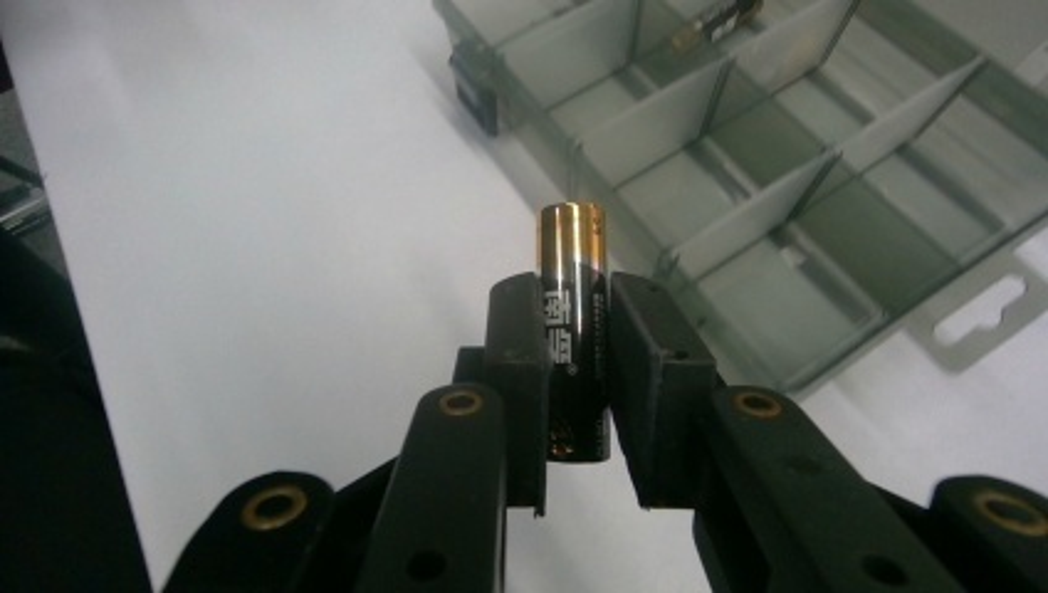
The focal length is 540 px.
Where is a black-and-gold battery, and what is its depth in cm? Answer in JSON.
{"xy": [572, 258], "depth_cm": 9.9}
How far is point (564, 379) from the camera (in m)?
0.10
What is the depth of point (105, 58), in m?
0.26
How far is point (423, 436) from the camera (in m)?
0.07
